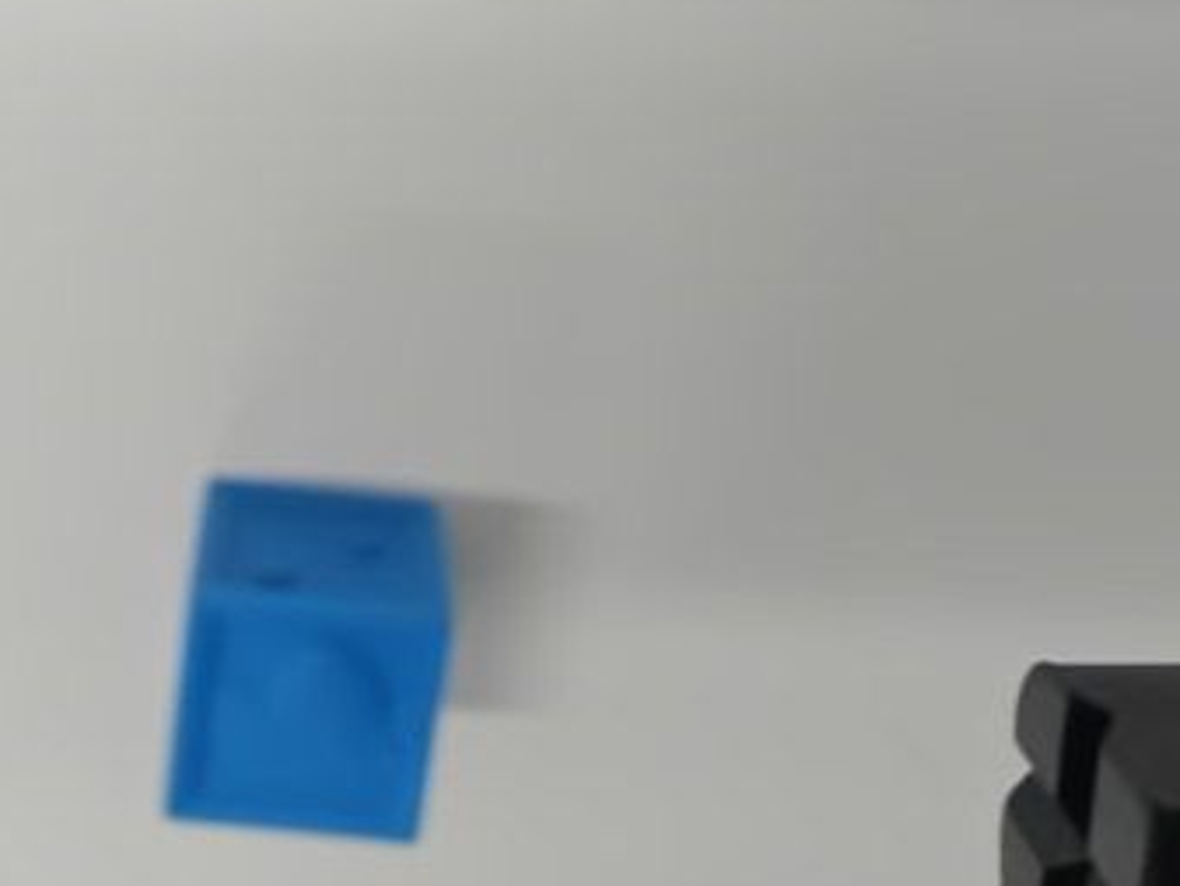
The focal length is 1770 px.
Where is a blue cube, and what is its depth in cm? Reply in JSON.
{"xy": [323, 586], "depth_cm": 35.9}
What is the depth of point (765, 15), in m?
0.372
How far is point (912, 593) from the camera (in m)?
0.413
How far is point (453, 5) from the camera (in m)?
0.370
